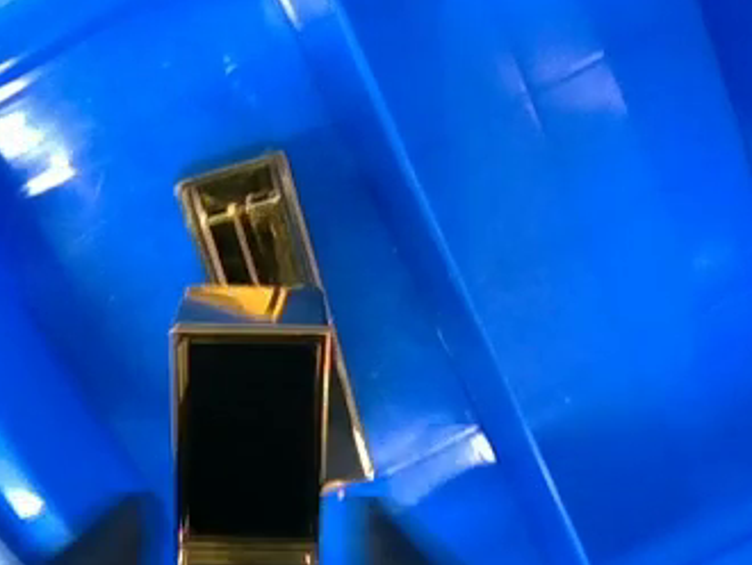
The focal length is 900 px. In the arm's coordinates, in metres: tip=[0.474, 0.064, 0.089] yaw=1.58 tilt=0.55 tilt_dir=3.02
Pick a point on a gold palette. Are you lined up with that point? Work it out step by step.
Gold palette: pixel (249, 463)
Going straight down, the gripper lands at: (249, 513)
Error right in the image ≈ -0.001 m
Error up in the image ≈ 0.012 m
Image right, in the arm's axes = (cos(yaw), sin(yaw)) = (cos(1.58), sin(1.58)) = (-0.009, 1.000)
Image up, in the arm's axes = (-sin(yaw), cos(yaw)) = (-1.000, -0.009)
Move = error right · image right + error up · image up = -0.001 · (-0.009, 1.000) + 0.012 · (-1.000, -0.009) = (-0.012, -0.001) m
Goal = tip + move = (0.474, 0.064) + (-0.012, -0.001) = (0.462, 0.063) m
Distance to move = √((-0.012)² + (-0.001)²) = 0.012 m
Lined up (within 0.02 m)? 0.012 < 0.02, so yes
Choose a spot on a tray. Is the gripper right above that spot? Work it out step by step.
Tray: pixel (675, 201)
Going straight down, the gripper lands at: (249, 513)
Error right in the image ≈ 0.100 m
Error up in the image ≈ 0.044 m
Image right, in the arm's axes = (cos(yaw), sin(yaw)) = (cos(1.58), sin(1.58)) = (-0.009, 1.000)
Image up, in the arm's axes = (-sin(yaw), cos(yaw)) = (-1.000, -0.009)
Move = error right · image right + error up · image up = 0.100 · (-0.009, 1.000) + 0.044 · (-1.000, -0.009) = (-0.045, 0.100) m
Goal = tip + move = (0.474, 0.064) + (-0.045, 0.100) = (0.429, 0.164) m
Distance to move = √((-0.045)² + 0.100²) = 0.110 m
Lined up (within 0.02 m)? 0.110 ≥ 0.02, so no
